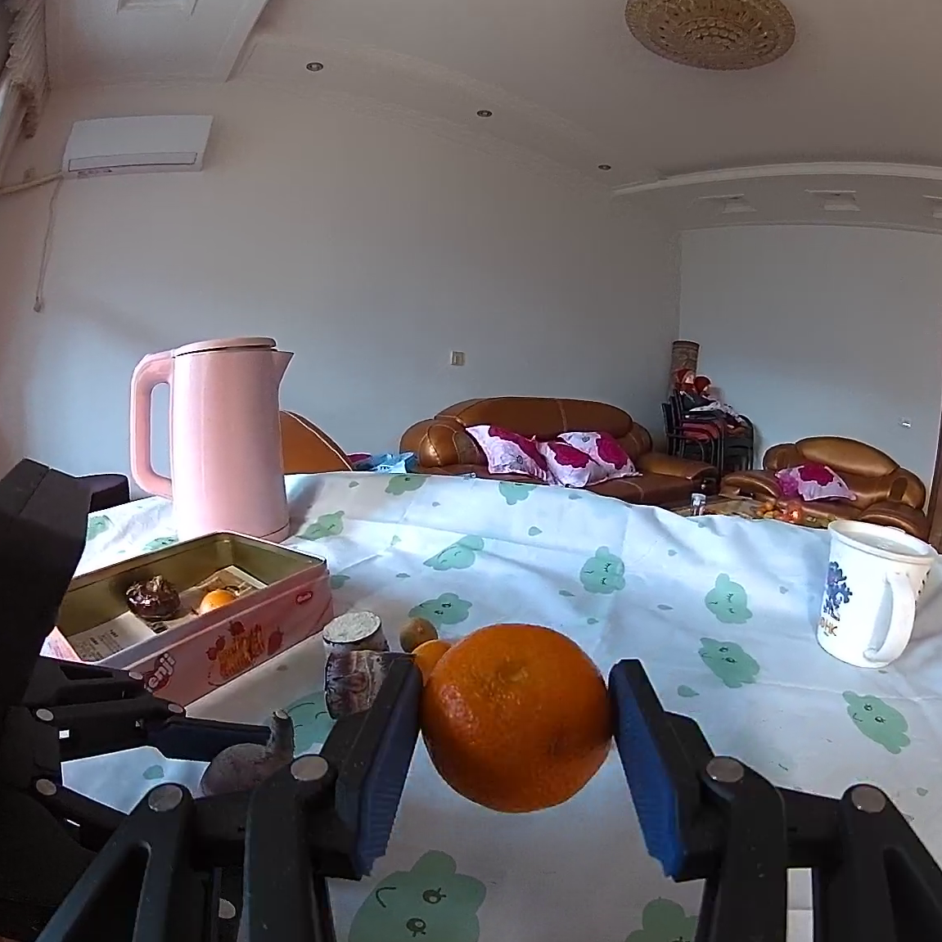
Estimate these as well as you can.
Question: What's the distance from my viewpoint to the white mug near <876, 574> in cm?
Answer: 29.2 cm

Question: The small orange near <513, 703> — how wide is it in reality in cm?
Answer: 4.3 cm

Question: Distance between the white mug near <876, 574> and the small orange near <513, 703> please
(Unit: cm)
Answer: 32.3 cm

Question: depth of the pink kettle near <227, 460>
(Unit: cm)
Answer: 46.2 cm

Question: The small orange near <513, 703> — depth in cm?
Answer: 10.3 cm

